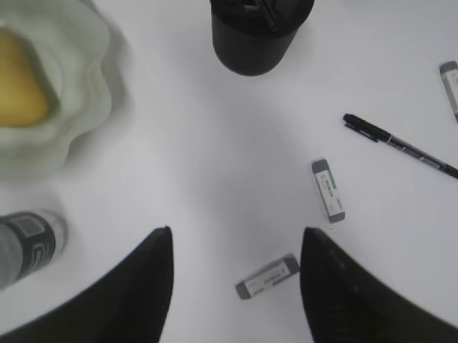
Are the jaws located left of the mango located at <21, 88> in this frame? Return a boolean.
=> false
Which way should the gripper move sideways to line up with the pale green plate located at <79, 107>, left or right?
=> left
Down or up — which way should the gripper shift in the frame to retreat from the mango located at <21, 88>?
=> down
